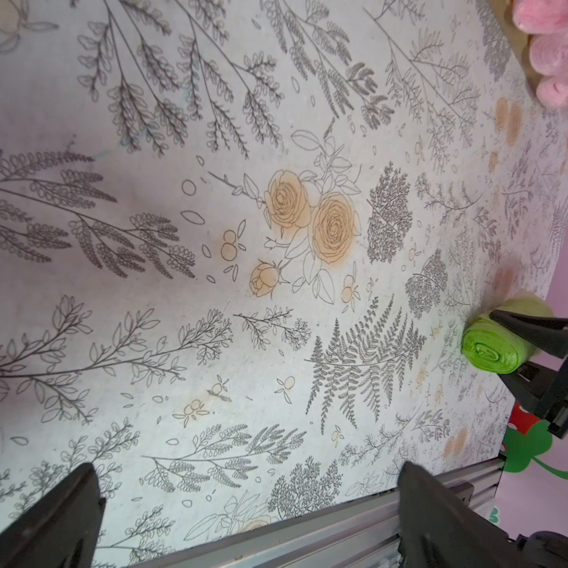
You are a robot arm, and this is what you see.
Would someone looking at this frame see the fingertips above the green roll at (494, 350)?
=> no
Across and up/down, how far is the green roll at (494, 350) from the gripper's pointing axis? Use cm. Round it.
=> right: 25 centimeters, then down: 11 centimeters
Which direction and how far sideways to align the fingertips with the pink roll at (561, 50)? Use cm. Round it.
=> right: 26 centimeters
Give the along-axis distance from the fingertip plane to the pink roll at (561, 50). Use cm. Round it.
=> 27 centimeters
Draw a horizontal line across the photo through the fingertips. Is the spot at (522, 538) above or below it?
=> below
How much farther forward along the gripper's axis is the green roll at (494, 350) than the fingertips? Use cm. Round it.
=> 21 centimeters
